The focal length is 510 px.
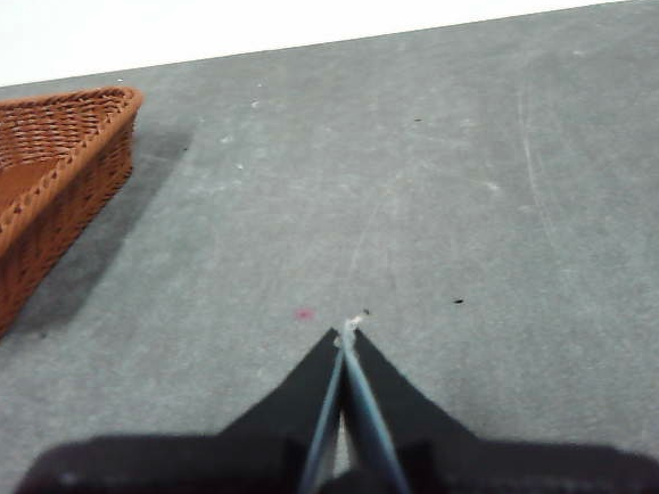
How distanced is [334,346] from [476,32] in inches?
24.90

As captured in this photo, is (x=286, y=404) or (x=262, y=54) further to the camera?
(x=262, y=54)

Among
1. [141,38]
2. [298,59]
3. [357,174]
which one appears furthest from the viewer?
[141,38]

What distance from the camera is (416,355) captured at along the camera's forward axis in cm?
26.3

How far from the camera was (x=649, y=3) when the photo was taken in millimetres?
633

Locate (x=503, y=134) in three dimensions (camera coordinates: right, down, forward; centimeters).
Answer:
(14.7, -9.5, 42.7)

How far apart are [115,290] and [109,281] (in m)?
0.012

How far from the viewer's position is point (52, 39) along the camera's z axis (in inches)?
28.16

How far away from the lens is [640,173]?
1.161 ft

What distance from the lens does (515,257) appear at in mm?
308

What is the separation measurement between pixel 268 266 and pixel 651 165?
0.920 feet

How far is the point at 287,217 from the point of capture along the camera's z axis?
376mm

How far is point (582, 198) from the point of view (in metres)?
0.342

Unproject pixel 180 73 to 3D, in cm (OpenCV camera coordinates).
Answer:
(-19.5, -22.8, 68.2)

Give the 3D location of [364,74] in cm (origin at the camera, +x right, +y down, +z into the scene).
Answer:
(4.1, -19.8, 58.6)

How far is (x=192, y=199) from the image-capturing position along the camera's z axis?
41.7cm

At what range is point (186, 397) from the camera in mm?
265

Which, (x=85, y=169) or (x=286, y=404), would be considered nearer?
(x=286, y=404)

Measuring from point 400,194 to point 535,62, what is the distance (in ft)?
0.914

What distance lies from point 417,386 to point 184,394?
118 mm

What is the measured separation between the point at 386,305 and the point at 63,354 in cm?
18.7

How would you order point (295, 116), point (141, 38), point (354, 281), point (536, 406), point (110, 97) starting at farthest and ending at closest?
point (141, 38) → point (295, 116) → point (110, 97) → point (354, 281) → point (536, 406)

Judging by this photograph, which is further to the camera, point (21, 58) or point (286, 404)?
point (21, 58)
